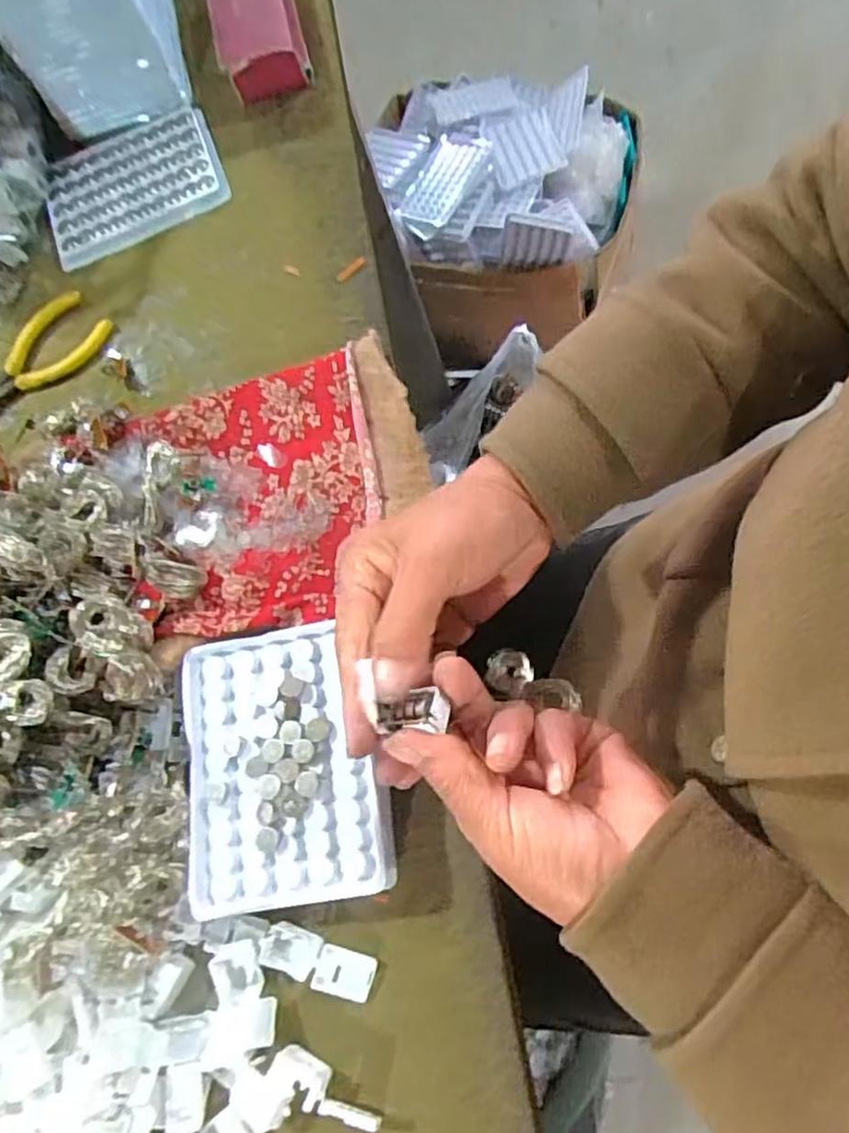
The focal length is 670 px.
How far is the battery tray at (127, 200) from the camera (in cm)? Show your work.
Opposite edges: (49, 224), (216, 151)
Real size ≈ 12.7 cm
Size in the image = sqrt((216 - 49)^2 + (224 - 151)^2) = 182 px
Distance from the camera = focal length * real size / size in the image = 670 * 12.7 / 182 = 46.8 cm
